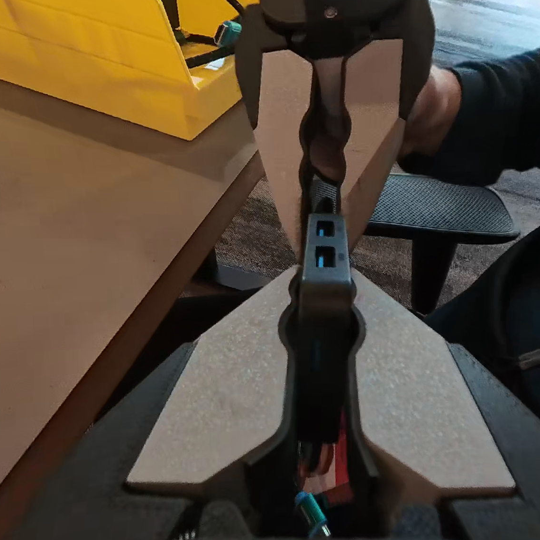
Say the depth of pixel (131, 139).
347 millimetres or so.
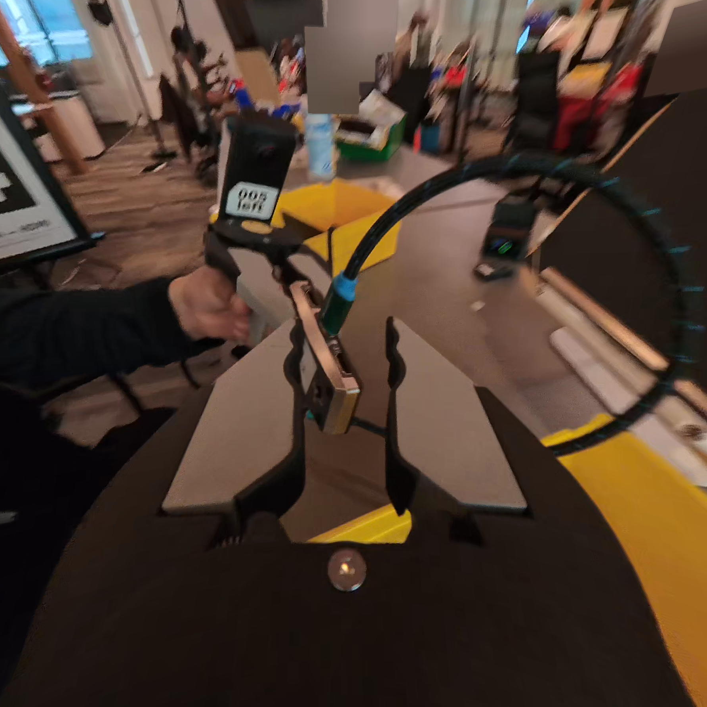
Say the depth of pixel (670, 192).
304 millimetres or so.
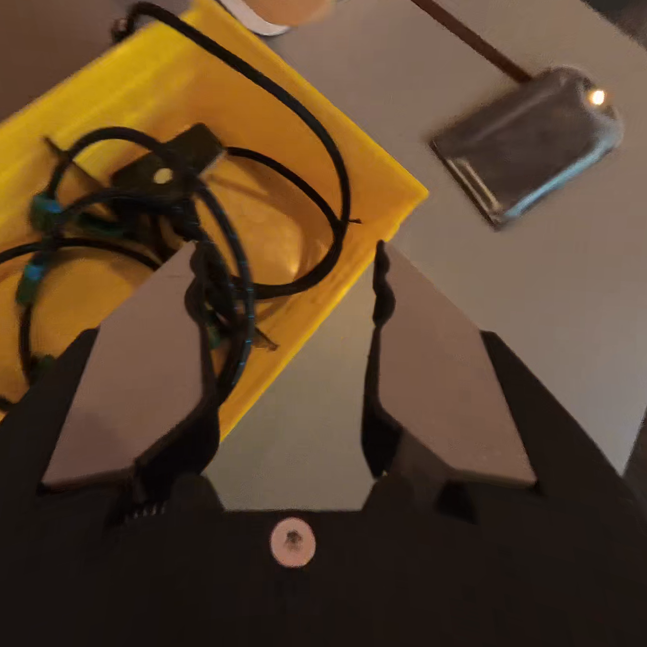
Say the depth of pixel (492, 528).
62 millimetres or so.
